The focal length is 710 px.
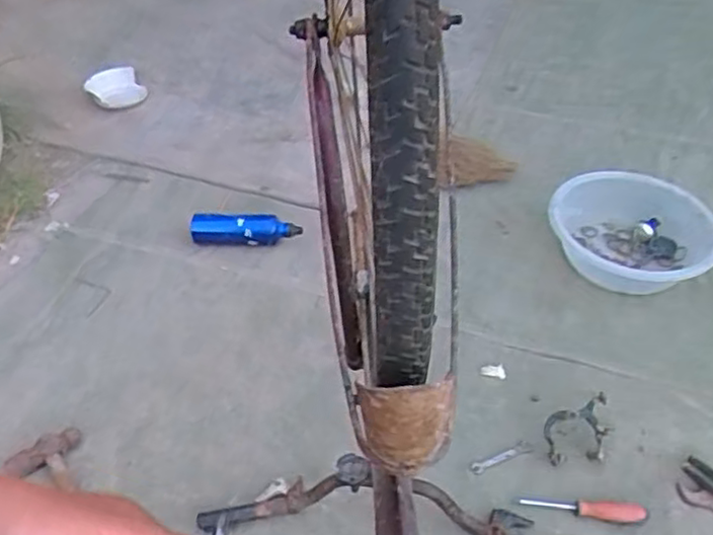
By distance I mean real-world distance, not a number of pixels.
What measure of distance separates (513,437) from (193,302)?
0.69 m

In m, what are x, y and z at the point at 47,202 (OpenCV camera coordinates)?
(-0.762, -0.161, 1.720)

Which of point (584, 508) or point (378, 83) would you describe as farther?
point (584, 508)

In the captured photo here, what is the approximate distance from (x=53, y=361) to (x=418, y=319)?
1.21 meters

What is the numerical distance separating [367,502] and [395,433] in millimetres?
746

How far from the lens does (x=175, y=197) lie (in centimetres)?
172.5

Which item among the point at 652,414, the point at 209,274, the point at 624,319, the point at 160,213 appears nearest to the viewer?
the point at 652,414

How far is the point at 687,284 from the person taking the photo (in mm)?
1338

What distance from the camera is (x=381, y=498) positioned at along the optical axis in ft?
1.97

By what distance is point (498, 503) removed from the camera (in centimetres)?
109.2

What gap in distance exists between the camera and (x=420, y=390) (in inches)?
14.35

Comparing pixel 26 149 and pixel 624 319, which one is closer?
pixel 624 319

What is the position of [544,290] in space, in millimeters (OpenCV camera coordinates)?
(366, 44, 1390)

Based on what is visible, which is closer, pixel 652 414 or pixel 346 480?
pixel 346 480

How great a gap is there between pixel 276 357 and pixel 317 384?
117 mm

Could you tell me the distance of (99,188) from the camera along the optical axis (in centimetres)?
178.0

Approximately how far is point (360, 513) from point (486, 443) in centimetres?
23.6

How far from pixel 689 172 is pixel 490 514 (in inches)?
35.51

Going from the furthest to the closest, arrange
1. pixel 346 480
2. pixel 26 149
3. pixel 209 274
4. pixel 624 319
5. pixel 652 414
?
pixel 26 149
pixel 209 274
pixel 624 319
pixel 652 414
pixel 346 480

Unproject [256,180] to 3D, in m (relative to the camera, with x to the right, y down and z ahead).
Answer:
(-0.249, -0.216, 1.755)

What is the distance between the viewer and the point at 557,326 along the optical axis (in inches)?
53.46

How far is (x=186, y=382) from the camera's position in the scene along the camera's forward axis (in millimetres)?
1293

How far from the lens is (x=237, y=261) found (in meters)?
1.53
